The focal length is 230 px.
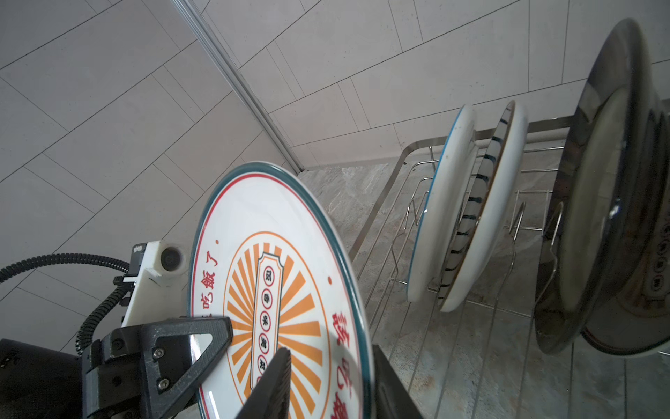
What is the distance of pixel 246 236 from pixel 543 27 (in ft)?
1.515

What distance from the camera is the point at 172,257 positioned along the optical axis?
23.8 centimetres

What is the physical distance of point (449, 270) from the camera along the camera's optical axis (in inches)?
7.49

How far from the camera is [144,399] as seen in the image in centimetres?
17.5

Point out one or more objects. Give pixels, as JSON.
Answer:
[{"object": "large glossy dark-rimmed plate", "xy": [608, 189]}]

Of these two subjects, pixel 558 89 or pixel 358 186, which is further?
pixel 358 186

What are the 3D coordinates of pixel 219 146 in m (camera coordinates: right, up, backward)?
(-0.303, 0.216, -0.688)

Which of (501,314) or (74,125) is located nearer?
(501,314)

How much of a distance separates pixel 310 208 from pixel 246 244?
0.255ft

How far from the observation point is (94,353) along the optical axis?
0.566 feet

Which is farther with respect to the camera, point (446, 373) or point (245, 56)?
point (245, 56)

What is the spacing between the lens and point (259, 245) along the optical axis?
15.0cm

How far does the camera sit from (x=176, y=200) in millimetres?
629

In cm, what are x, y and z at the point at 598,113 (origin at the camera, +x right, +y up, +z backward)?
(23.7, 9.1, -20.3)

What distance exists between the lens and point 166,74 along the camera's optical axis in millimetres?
587

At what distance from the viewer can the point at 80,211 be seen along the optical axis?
50.9 cm

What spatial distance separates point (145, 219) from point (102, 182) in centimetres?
11.0

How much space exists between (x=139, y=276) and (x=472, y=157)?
12.47 inches
